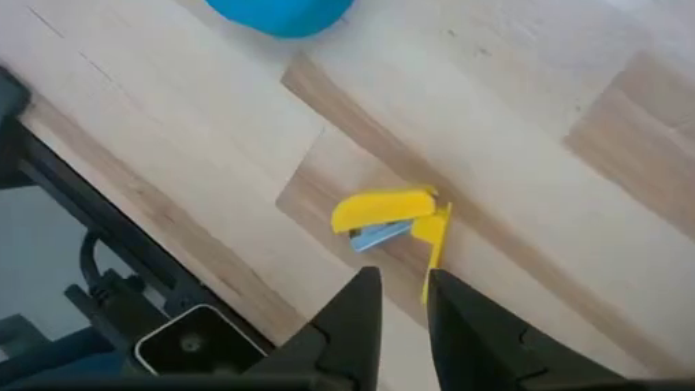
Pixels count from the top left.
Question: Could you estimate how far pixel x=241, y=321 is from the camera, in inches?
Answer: Roughly 8.1 in.

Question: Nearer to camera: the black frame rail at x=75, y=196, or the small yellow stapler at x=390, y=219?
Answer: The small yellow stapler.

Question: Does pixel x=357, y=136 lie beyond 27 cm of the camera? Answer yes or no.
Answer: No.

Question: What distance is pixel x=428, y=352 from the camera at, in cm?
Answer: Roughly 18.0 cm.

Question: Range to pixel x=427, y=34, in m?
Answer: Roughly 0.162 m.

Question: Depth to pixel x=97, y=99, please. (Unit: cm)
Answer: Roughly 21.5 cm.

